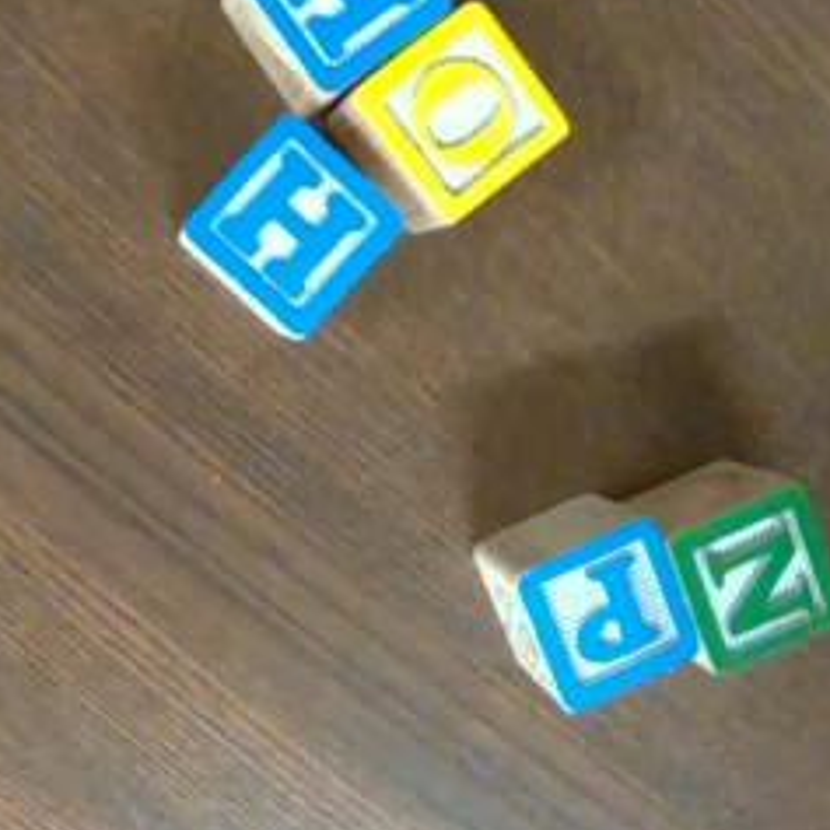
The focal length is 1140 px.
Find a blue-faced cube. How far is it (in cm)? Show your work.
Location: (292, 229)
Edges: (234, 293), (350, 166)
Size in the image = sqrt((350 - 234)^2 + (293 - 166)^2) = 172 px
Actual size: about 3.1 cm
Distance from the camera = focal length * actual size / size in the image = 1140 * 3.1 / 172 = 20.5 cm
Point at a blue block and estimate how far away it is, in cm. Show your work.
Location: (604, 597)
Edges: (544, 648), (678, 586)
Size in the image = sqrt((678 - 544)^2 + (648 - 586)^2) = 148 px
Actual size: about 2.9 cm
Distance from the camera = focal length * actual size / size in the image = 1140 * 2.9 / 148 = 22.3 cm
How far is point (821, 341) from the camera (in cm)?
25.2
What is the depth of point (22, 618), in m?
0.232
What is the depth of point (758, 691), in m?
0.254
